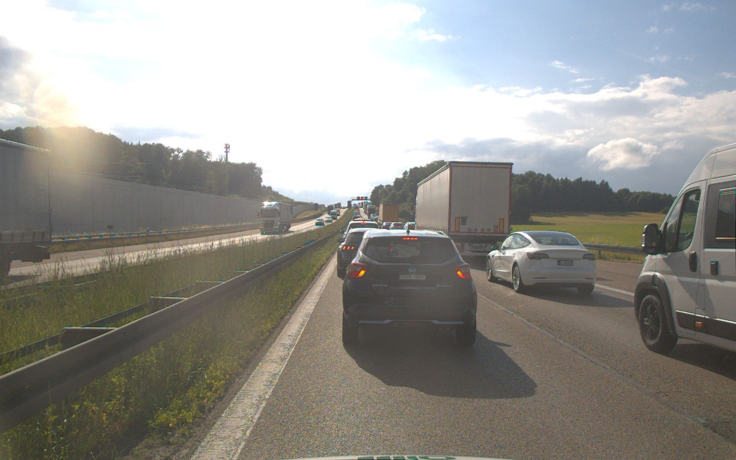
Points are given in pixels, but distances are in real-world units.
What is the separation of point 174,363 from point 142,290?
2492mm

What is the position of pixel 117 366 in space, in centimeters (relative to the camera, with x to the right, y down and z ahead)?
(-192, 100, 463)

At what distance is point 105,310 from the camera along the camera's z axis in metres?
6.20

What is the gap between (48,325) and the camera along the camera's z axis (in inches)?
213

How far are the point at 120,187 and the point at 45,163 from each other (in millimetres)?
46484

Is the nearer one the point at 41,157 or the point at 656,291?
the point at 656,291

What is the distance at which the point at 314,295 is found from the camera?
13.5 m

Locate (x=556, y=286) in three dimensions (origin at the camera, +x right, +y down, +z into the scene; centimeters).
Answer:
(415, 130, 1411)

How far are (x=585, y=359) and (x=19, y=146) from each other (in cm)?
1846

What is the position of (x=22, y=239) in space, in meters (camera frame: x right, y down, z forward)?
(-11.03, 0.41, 19.43)

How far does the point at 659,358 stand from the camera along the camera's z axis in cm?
738

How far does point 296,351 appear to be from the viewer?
756 centimetres

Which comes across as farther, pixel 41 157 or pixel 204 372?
pixel 41 157

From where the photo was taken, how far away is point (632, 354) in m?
7.58

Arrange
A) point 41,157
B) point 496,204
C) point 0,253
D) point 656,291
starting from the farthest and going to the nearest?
point 496,204 → point 41,157 → point 0,253 → point 656,291

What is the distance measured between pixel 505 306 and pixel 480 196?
1342cm

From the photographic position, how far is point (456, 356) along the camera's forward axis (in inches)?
292

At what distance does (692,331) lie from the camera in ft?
23.5

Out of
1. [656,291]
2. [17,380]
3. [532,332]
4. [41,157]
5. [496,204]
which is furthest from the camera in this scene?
[496,204]

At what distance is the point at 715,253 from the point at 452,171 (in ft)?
61.3

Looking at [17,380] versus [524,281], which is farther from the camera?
[524,281]

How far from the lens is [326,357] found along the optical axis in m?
7.34

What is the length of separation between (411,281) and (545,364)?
70.0 inches
